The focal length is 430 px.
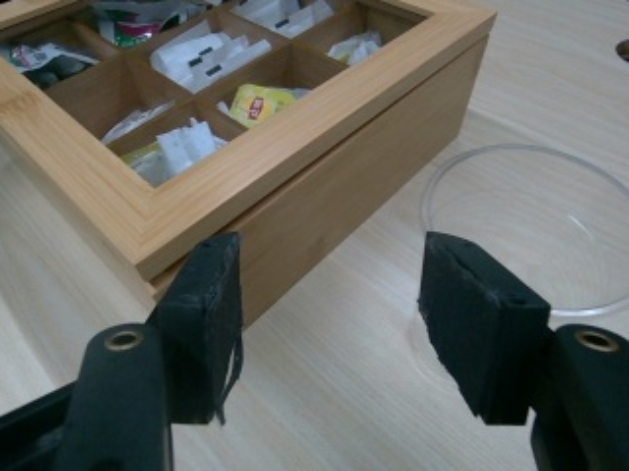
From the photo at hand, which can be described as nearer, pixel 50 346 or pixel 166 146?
pixel 166 146

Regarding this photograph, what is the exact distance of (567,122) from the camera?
1.022 ft

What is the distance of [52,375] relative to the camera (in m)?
0.205

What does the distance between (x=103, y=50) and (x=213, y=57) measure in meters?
0.072

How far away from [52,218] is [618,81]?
1.394 feet

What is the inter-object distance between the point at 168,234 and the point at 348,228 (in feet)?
0.417

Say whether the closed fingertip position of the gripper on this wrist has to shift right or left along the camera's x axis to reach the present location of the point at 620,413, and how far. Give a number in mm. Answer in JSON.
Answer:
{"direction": "right", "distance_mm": 34}

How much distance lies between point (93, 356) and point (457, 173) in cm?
13.1

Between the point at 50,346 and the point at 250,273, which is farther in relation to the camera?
the point at 50,346

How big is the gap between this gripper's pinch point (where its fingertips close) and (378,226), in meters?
0.149

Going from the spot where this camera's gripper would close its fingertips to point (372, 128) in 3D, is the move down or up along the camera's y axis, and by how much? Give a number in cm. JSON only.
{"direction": "up", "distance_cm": 5.7}

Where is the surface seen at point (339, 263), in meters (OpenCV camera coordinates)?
(0.013, 0.016, 0.242)

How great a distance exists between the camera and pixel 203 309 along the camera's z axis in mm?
69

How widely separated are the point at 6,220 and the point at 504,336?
30.4cm

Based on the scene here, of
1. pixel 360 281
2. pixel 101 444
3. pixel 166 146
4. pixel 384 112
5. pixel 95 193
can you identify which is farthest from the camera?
pixel 360 281

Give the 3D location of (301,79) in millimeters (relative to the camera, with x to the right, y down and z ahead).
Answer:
(-8, -92, 251)

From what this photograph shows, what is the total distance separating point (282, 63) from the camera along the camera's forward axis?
9.66 inches

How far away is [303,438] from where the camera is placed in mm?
187

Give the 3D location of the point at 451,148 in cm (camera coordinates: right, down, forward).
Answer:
(9.3, -6.0, 29.8)

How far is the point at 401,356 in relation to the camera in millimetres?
209

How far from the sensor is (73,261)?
0.246 meters

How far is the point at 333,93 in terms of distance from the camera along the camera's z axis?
0.620 ft

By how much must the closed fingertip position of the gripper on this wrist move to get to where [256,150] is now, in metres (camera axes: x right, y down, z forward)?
(-0.026, -0.040, 0.052)

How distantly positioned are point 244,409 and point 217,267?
135 mm

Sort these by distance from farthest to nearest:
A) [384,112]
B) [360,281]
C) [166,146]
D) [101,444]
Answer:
[360,281]
[384,112]
[166,146]
[101,444]

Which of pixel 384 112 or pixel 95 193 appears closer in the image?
pixel 95 193

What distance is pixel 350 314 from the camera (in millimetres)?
222
